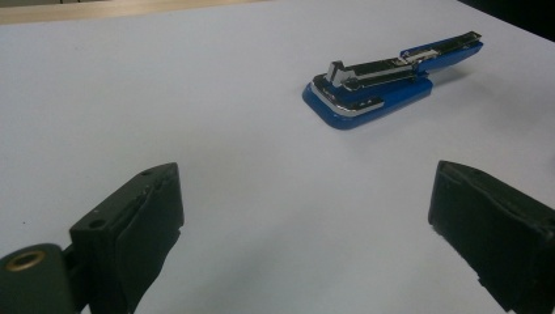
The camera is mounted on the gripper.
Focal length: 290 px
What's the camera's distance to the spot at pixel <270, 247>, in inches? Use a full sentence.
From where the picture was taken, the spot at pixel <270, 247> is about 6.1 in away.
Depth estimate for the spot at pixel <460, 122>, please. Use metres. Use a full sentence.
In camera coordinates, the spot at pixel <460, 122> has a depth of 0.262 m.
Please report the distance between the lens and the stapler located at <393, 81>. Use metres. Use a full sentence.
The stapler located at <393, 81> appears at a camera distance of 0.261 m.
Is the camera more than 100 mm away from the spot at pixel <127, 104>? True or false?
True.
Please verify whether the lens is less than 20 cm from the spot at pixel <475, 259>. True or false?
True.
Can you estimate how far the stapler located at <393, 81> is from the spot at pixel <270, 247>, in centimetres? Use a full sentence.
The straight-line distance between the spot at pixel <270, 247> and the stapler located at <393, 81> is 19.4 cm.
